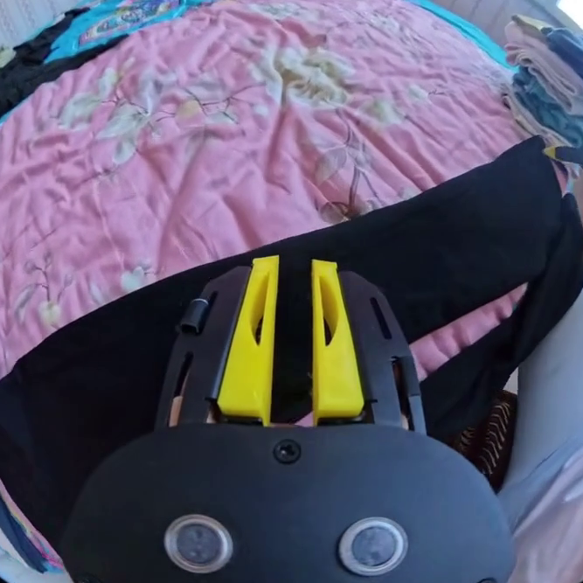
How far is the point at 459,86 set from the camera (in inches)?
12.52

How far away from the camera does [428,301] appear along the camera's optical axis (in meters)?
0.229

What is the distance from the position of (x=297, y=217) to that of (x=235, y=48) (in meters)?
0.359

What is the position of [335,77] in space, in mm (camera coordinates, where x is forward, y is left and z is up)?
(292, -69, 335)

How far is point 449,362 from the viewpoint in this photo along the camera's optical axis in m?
0.232

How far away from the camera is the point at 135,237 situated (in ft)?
0.729

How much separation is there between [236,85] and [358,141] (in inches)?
8.00

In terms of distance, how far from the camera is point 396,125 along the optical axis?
273 millimetres

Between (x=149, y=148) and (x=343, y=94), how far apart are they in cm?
28.5

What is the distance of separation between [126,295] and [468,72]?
79.9 centimetres

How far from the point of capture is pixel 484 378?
0.230m

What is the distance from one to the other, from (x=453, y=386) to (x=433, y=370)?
0.033 meters

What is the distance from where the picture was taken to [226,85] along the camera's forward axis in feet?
0.902

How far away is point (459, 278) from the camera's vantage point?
0.775 ft

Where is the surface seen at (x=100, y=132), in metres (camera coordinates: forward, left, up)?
(0.239, 0.275, 0.213)

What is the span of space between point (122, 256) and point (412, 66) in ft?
1.918

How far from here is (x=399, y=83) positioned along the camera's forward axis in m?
0.297

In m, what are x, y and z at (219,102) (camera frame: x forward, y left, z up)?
(0.267, 0.102, 0.255)
